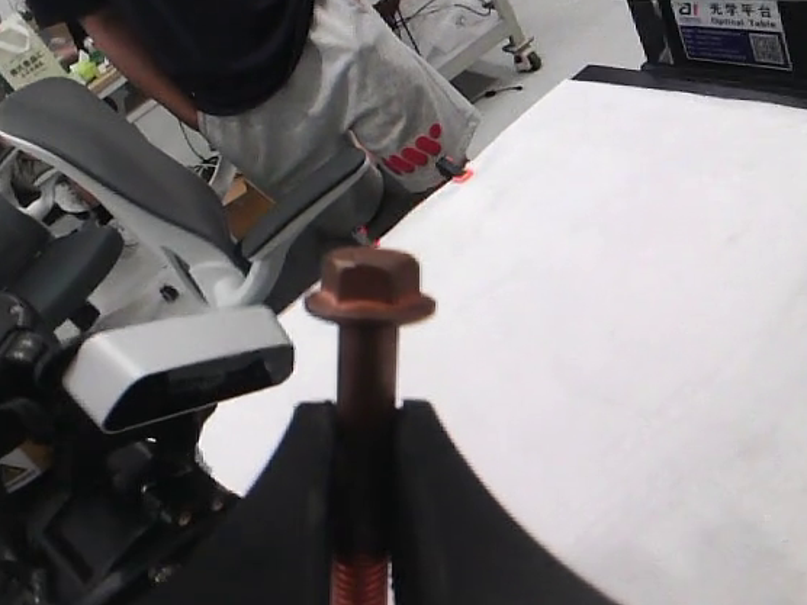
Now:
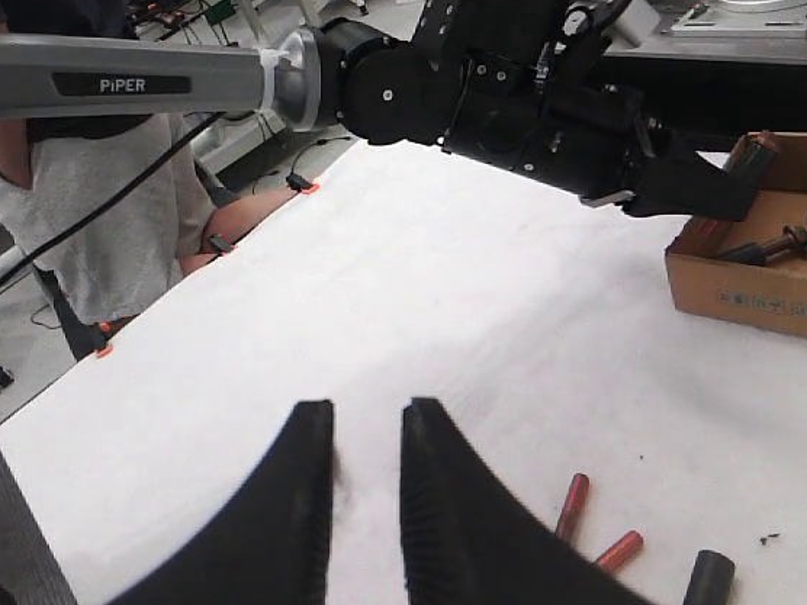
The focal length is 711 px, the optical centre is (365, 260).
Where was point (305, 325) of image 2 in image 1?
[446, 351]
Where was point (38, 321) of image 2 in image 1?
hidden
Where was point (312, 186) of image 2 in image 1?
[465, 173]
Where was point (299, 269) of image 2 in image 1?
[443, 277]
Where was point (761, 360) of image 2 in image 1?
out of view
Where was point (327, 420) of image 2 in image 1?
on the gripper
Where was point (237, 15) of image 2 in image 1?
out of view
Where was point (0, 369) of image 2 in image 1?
hidden
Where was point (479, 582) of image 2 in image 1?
on the gripper
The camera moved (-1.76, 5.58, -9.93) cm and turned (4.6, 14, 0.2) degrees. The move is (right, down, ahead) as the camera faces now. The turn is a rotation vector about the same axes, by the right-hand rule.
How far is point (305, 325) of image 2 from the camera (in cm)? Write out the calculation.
In image 1: (446, 351)
Lens distortion: small
Without the rotation = (446, 351) rotated by (-4.6, -14, -0.2) degrees = (272, 410)
Disparity in y = 410 - 325 = 85 px
Pixels from centre = 410 - 260 = 150 px
Depth = (focal length * move down - pixels from centre * move ahead) / disparity = (711 * 5.58 - 150 * (-9.93)) / 85 = (3967.38 - (-1489.5)) / 85 = 5456.88 / 85 = 64.2 cm
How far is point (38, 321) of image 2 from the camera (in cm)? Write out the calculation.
In image 1: hidden, so can't triangulate
Depth by eye: about 227.8 cm
